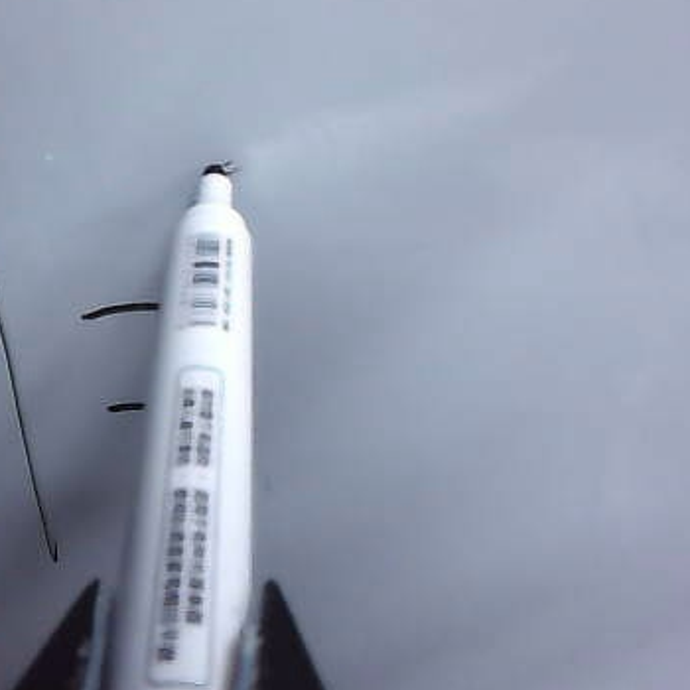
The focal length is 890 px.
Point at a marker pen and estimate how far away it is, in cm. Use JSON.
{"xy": [190, 454], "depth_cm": 11.0}
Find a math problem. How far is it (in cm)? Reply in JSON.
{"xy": [6, 355], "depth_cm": 23.6}
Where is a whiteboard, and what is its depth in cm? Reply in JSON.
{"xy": [554, 176], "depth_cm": 15.2}
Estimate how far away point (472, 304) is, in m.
0.170
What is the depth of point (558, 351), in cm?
16.6
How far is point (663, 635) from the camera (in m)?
0.185
